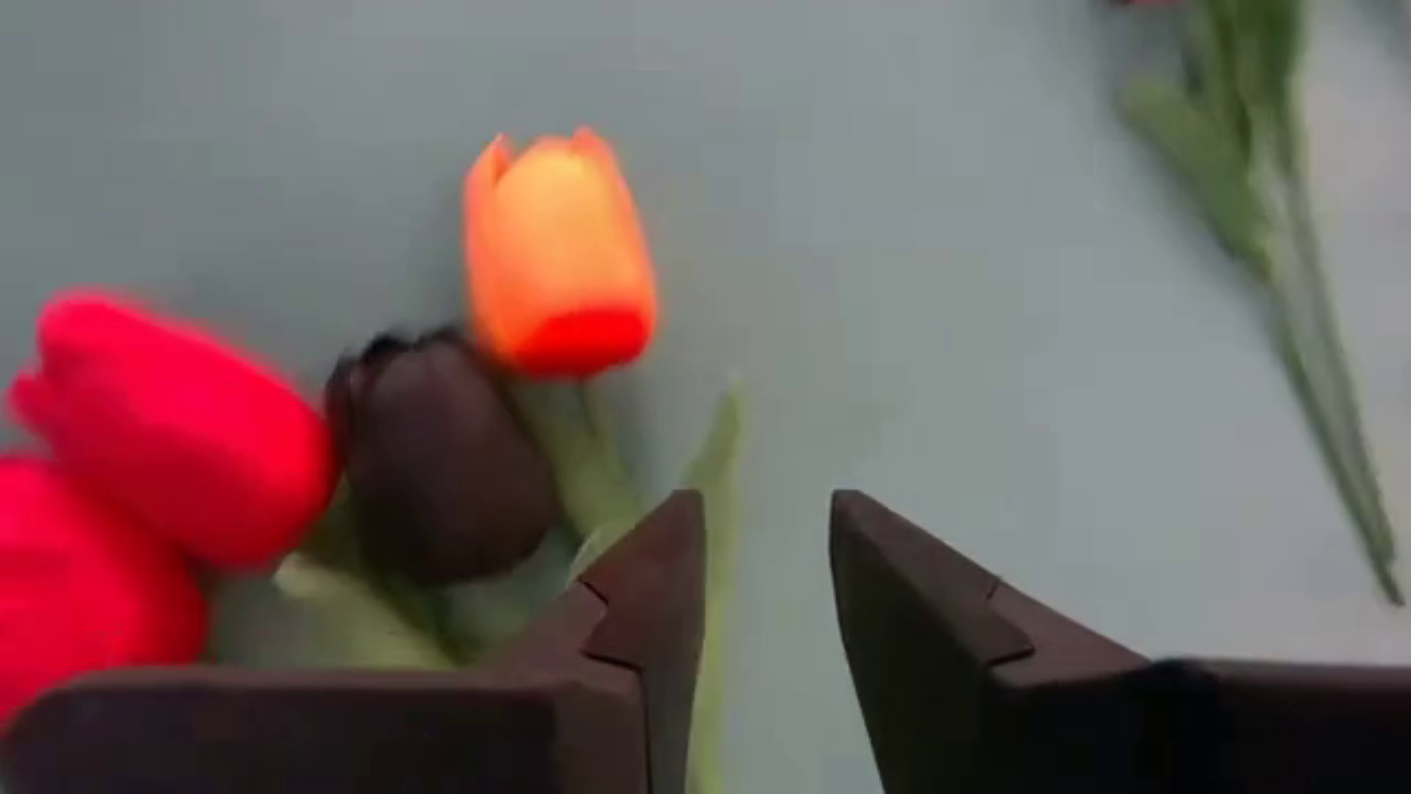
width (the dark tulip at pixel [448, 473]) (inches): 1.1
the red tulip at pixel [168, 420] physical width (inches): 1.1
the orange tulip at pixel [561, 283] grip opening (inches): 1.3
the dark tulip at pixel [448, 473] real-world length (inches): 1.6
